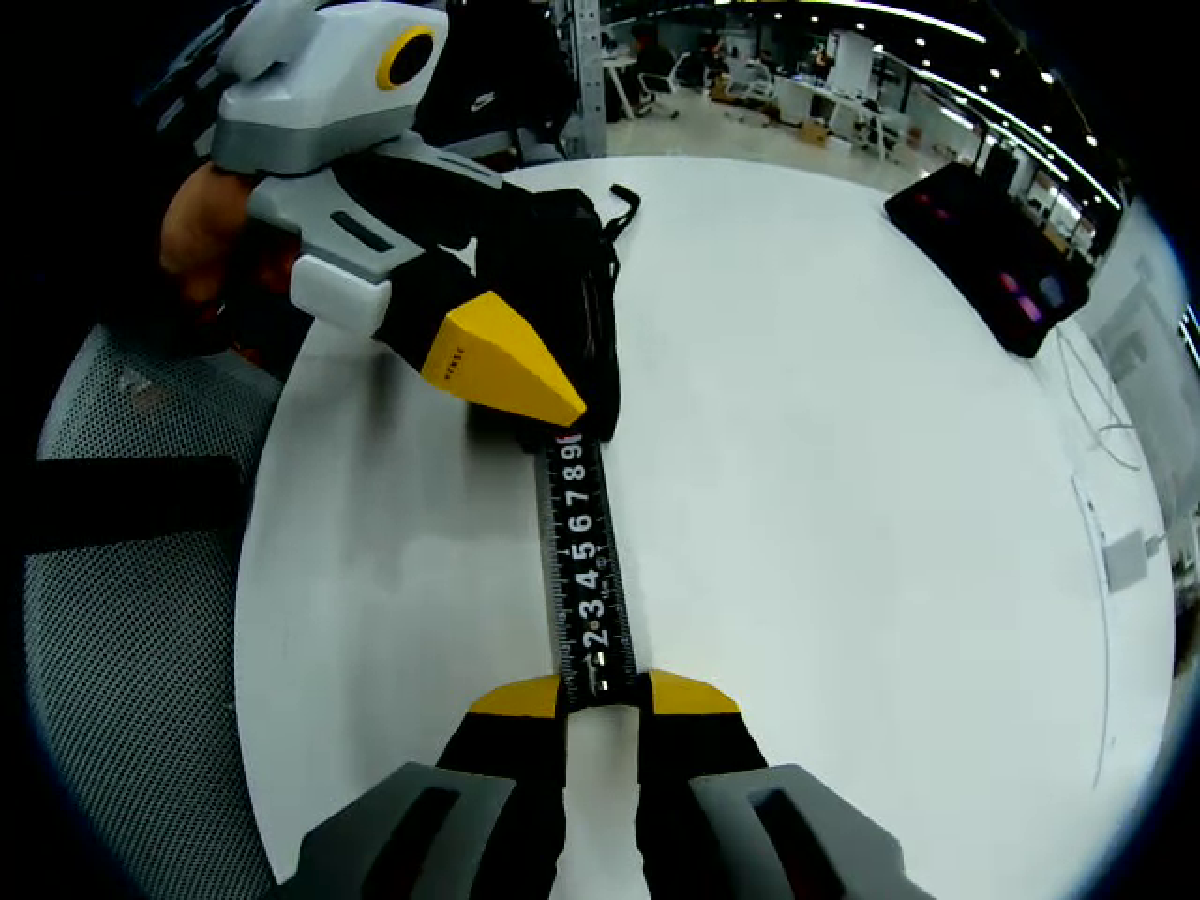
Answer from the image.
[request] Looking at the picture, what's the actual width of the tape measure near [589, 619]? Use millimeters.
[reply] Approximately 23 mm.
